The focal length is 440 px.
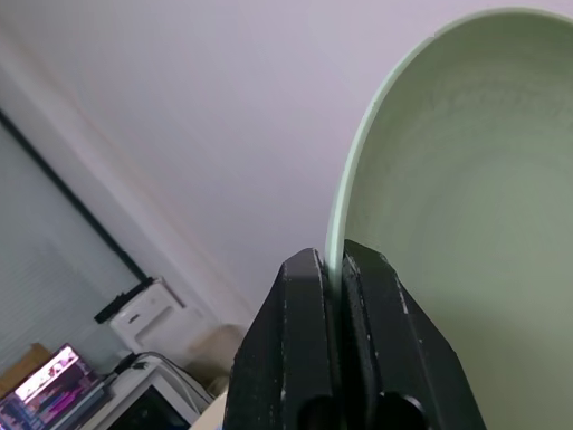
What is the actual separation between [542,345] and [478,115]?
0.075 m

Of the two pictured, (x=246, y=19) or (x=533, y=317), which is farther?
(x=246, y=19)

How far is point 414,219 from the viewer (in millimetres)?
128

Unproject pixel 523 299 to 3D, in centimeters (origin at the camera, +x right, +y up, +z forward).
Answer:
(7.3, -2.6, 13.4)

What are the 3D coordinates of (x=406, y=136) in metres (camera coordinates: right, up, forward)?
(0.034, 0.022, 0.125)

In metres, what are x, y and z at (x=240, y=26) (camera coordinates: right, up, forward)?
(-0.090, 0.372, 0.881)

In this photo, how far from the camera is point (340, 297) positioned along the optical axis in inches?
3.16

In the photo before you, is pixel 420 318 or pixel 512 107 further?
pixel 512 107

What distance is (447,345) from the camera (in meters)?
0.066

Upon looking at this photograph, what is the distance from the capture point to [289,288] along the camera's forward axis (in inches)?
2.85

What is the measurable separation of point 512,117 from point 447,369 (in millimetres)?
120

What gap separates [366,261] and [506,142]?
10.0 cm

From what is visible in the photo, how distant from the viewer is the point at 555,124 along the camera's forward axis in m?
0.161

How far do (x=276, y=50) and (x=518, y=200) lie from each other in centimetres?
79.1

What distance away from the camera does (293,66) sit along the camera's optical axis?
2.841 ft

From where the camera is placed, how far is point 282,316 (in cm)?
6.9

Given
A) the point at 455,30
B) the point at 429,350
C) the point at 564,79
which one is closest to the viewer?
the point at 429,350

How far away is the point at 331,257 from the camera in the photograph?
84 mm

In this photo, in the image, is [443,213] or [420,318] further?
[443,213]

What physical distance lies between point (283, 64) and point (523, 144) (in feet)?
2.538

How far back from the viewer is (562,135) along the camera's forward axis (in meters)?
0.162

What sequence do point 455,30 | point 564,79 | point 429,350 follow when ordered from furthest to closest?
point 564,79, point 455,30, point 429,350
